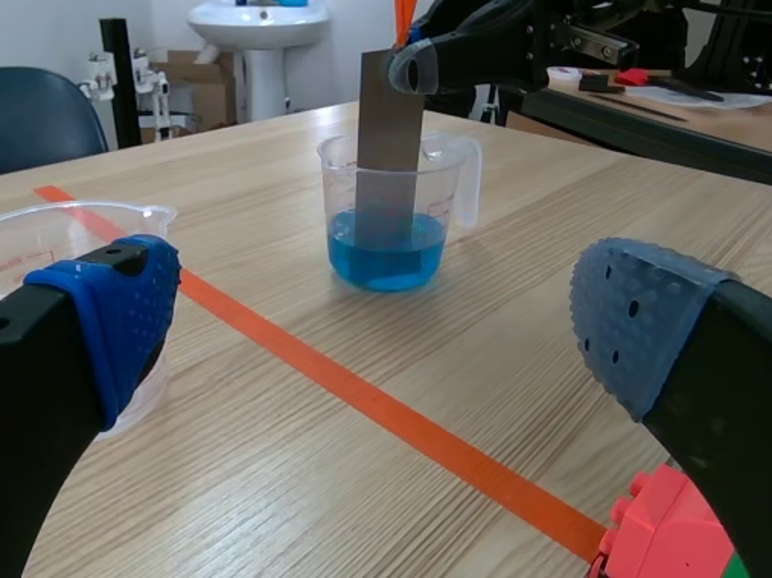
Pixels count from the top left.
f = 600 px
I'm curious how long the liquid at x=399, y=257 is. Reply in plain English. The maximum extent of the liquid at x=399, y=257 is roughly 0.07 m.
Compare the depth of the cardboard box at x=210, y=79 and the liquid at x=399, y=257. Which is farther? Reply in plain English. Comparing how far the cardboard box at x=210, y=79 and the liquid at x=399, y=257 are from the camera, the farther is the cardboard box.
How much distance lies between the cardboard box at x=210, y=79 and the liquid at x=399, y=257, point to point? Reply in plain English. From the cardboard box at x=210, y=79 to the liquid at x=399, y=257 it is 2.38 m.
